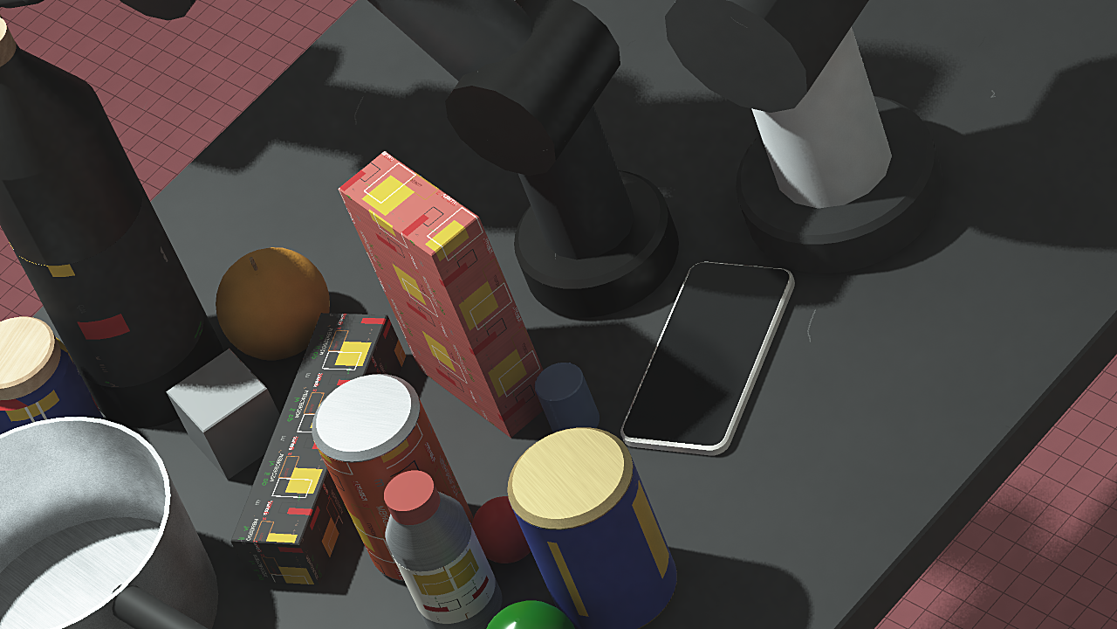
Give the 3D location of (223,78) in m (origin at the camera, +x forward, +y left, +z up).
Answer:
(4.384, 0.339, 0.239)

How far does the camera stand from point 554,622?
246.8 cm

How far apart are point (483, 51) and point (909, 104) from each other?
0.318 meters

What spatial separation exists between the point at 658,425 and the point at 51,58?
199.1 cm

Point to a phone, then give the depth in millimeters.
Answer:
(708, 358), 2627 millimeters

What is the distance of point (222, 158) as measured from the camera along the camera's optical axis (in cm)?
287.8

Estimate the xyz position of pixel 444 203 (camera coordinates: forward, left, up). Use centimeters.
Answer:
(254.5, 6.7, 6.6)

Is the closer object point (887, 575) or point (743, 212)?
point (887, 575)

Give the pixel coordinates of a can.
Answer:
(592, 529)

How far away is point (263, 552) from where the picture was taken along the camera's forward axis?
2591 mm

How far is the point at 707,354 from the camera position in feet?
8.629

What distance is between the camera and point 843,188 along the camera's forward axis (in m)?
2.635

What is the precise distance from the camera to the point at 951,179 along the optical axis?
268.3 cm

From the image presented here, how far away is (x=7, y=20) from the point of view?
14.888ft

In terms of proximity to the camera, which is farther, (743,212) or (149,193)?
(149,193)

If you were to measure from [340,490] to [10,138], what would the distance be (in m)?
0.287

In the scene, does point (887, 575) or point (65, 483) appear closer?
point (887, 575)

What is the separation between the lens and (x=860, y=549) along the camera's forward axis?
2.507m

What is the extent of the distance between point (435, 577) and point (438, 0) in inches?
13.46
